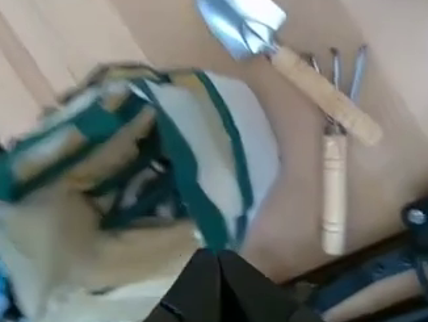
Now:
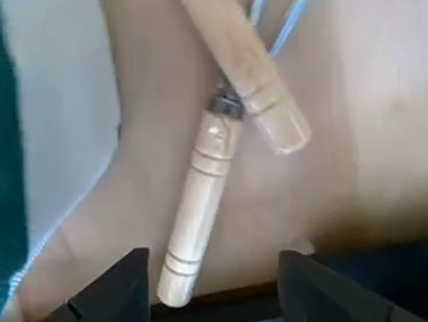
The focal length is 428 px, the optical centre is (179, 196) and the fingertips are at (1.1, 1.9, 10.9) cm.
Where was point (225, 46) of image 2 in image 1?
[322, 101]
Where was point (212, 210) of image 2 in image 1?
[343, 188]
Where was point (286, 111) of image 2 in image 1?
[363, 121]
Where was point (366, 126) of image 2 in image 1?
[425, 120]
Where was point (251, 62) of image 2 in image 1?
[337, 103]
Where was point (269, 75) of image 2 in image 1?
[349, 107]
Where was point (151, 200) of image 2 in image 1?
[307, 192]
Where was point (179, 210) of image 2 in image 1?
[323, 194]
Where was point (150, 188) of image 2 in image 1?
[304, 187]
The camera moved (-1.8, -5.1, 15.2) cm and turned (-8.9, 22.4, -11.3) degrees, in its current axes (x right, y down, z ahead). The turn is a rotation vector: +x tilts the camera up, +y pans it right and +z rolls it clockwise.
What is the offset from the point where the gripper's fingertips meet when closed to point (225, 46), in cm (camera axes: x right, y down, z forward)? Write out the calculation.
Same point in image 1: (322, 101)
Lens distortion: small
Corrected for the turn = (322, 101) rotated by (8.9, -22.4, 11.3) degrees = (175, 49)
Disparity in x = 175 - 225 = -50 px
Pixels from centre = 175 - 179 = -4 px
Depth = (focal length * move right - pixels from centre * move ahead) / disparity = (428 * (-1.8) - (-4) * 15.2) / (-50) = (-770.4 - (-60.8)) / (-50) = -709.6 / (-50) = 14.2 cm
Right of the camera = (x - centre x) * depth / focal length = (225 - 179) * 14.2 / 428 = 1.5 cm
Down from the camera = (y - centre y) * depth / focal length = (46 - 196) * 14.2 / 428 = -5.0 cm
From the fingertips = (right, down, depth) - fingertips = (1.5, -5.0, 14.2) - (1.1, 1.9, 10.9) = (0.4, -6.9, 3.3) cm
If I closed now, would that point be between the fingertips? no
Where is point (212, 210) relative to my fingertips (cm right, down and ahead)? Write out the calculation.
Same point in image 1: (343, 188)
Lens distortion: small
Corrected for the turn = (343, 188) rotated by (8.9, -22.4, 11.3) degrees = (175, 138)
Disparity in y = 138 - 210 = -72 px
Pixels from centre = 138 - 196 = -58 px
Depth = (focal length * move down - pixels from centre * move ahead) / disparity = (428 * (-5.1) - (-58) * 15.2) / (-72) = (-2182.8 - (-881.6)) / (-72) = -1301.2 / (-72) = 18.1 cm
Right of the camera = (x - centre x) * depth / focal length = (212 - 179) * 18.1 / 428 = 1.4 cm
Down from the camera = (y - centre y) * depth / focal length = (210 - 196) * 18.1 / 428 = 0.6 cm
From the fingertips = (right, down, depth) - fingertips = (1.4, 0.6, 18.1) - (1.1, 1.9, 10.9) = (0.3, -1.3, 7.2) cm
If I closed now, would that point be between the fingertips? no
